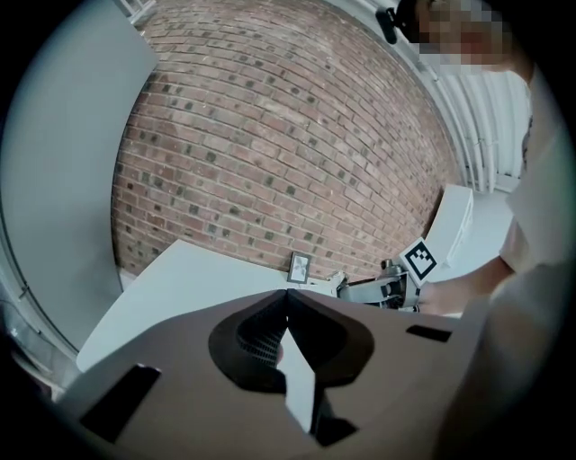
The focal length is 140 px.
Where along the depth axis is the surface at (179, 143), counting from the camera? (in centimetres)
41.7 cm

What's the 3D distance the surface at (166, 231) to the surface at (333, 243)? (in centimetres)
86.8 cm

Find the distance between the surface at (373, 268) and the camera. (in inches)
36.8 in

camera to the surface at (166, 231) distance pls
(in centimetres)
52.1 cm

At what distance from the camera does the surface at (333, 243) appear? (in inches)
29.6 in

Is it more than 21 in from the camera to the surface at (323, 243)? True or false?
true

